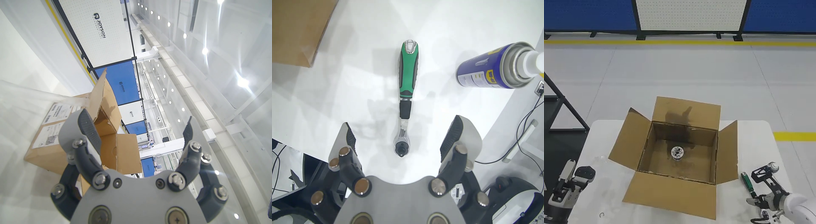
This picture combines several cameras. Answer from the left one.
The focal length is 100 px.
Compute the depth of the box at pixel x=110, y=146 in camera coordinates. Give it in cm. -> 55.7 centimeters
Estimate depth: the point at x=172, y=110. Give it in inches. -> 265.5 inches
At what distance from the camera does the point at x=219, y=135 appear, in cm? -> 428.8 centimeters
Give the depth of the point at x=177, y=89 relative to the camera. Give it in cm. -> 606.8 centimeters
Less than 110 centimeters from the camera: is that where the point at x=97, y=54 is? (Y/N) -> N
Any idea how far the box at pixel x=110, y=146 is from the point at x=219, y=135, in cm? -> 529.7 centimeters
